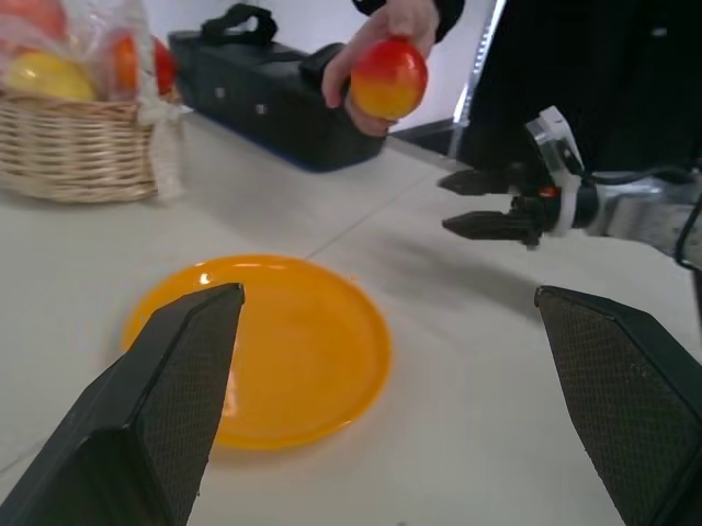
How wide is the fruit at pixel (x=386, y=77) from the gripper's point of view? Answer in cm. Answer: 7.0
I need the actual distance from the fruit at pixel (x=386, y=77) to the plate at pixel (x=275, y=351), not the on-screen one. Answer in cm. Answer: 25.1
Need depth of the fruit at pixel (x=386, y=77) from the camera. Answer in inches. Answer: 14.8
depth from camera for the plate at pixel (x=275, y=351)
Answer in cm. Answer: 32.9
